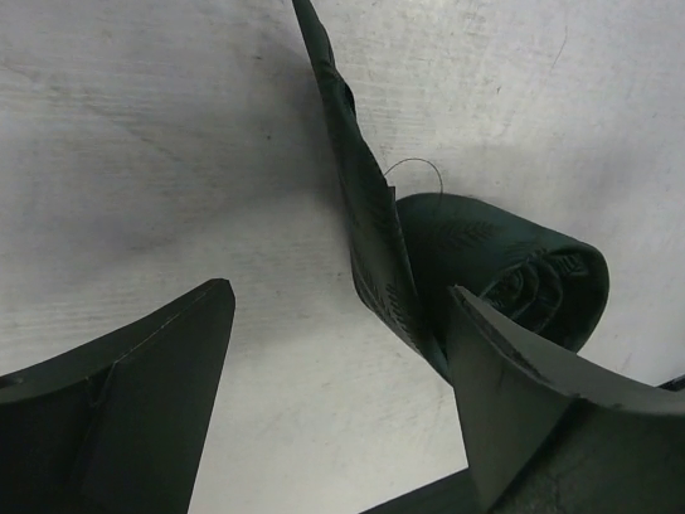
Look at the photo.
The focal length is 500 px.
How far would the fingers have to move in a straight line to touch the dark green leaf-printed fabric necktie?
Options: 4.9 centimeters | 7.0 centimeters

4.9 centimeters

